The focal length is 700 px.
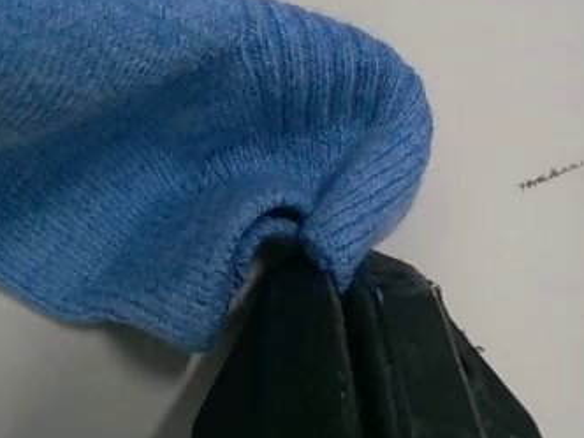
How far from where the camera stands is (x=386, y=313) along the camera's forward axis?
7.4 centimetres

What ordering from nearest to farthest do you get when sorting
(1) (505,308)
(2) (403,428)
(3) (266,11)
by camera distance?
1. (2) (403,428)
2. (3) (266,11)
3. (1) (505,308)

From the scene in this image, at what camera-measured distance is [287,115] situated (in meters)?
0.089

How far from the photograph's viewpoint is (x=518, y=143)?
0.119 m

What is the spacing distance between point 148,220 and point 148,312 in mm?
14

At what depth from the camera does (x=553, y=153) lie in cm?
12.1

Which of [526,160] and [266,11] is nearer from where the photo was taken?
[266,11]

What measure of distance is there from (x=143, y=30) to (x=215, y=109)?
0.061 ft

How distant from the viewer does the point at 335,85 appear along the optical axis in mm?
89

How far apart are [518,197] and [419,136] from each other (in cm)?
2.9

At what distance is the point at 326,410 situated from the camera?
6.2 centimetres

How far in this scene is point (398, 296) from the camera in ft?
0.254

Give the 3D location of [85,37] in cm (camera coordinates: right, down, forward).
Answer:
(-1.9, -1.7, 6.4)

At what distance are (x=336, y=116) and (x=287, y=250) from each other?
0.019m

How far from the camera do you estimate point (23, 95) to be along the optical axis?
6.3 centimetres

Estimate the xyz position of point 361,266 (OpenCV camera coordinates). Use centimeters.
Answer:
(0.8, 0.6, 8.4)

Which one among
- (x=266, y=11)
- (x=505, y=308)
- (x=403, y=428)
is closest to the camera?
(x=403, y=428)

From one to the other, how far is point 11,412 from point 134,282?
21mm

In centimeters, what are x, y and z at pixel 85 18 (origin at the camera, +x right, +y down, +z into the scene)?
(-1.9, -1.8, 6.3)

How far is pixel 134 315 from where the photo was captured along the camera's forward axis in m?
0.080

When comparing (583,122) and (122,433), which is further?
(583,122)
